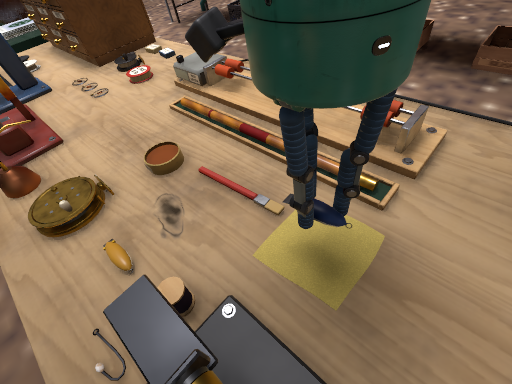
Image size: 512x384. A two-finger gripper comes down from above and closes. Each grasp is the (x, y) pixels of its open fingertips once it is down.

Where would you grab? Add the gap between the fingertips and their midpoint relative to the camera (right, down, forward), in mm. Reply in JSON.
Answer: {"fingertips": [[142, 171], [187, 151]], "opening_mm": 90, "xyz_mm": [-170, -58, 503]}

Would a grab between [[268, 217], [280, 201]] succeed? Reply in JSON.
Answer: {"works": false, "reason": "slips"}

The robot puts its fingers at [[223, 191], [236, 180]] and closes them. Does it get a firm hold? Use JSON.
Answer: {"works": true}

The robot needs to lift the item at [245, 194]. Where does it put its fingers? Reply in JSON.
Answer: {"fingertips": [[230, 196], [243, 183]]}

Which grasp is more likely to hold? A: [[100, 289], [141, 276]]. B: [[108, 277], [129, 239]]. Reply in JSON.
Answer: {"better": "B", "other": "misses"}

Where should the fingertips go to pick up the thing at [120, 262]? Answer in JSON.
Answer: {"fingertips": [[107, 270], [135, 247]]}

